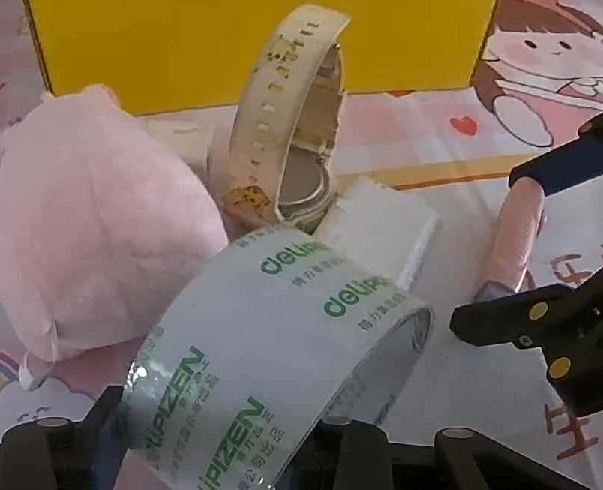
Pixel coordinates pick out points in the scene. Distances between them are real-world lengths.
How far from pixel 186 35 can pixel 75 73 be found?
57 mm

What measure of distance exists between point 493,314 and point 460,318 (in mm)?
19

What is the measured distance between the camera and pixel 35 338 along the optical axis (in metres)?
0.153

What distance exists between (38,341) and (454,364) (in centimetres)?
15.3

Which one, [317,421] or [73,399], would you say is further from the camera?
[73,399]

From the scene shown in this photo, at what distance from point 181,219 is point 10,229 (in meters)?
0.053

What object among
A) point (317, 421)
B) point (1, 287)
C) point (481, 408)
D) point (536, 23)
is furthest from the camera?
point (536, 23)

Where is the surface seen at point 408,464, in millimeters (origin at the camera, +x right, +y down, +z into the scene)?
(21, 39, 95)

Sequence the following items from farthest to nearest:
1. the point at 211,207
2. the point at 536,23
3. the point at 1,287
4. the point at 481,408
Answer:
the point at 536,23 > the point at 481,408 > the point at 211,207 > the point at 1,287

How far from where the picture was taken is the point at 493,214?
262 mm

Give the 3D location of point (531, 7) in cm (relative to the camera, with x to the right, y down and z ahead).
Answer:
(20.0, -19.5, 41.3)

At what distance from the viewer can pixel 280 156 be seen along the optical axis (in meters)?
0.188

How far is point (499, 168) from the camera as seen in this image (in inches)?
11.13

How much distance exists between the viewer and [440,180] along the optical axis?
10.70 inches

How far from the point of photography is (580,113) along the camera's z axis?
1.072ft

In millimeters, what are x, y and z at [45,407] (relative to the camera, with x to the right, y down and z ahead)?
(-91, 59, 182)

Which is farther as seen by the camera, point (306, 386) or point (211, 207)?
point (211, 207)

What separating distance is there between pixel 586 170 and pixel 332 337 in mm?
168

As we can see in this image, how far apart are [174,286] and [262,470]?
0.239 feet

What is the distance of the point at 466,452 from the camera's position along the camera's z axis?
3.59 inches

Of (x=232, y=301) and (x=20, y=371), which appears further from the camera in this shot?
(x=20, y=371)

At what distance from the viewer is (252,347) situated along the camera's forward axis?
0.115 metres

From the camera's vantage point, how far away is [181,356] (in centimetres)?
11.8
